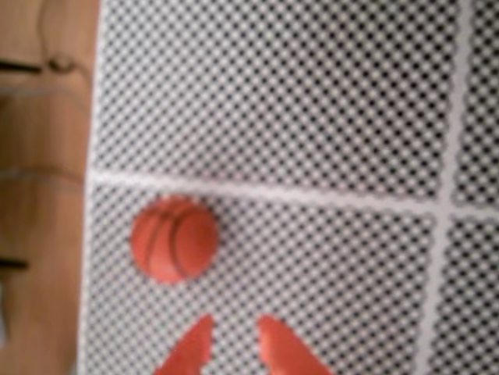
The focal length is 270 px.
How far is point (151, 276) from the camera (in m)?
0.166
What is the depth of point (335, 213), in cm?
20.0
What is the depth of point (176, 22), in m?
0.207
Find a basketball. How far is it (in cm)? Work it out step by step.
Position in the image: (174, 238)
Edge pixels: (132, 251), (216, 226)
Apparent size = sqrt((216 - 132)^2 + (251 - 226)^2) = 88 px
Physical size: about 5.2 cm
Distance = focal length * physical size / apparent size = 270 * 5.2 / 88 = 16.0 cm
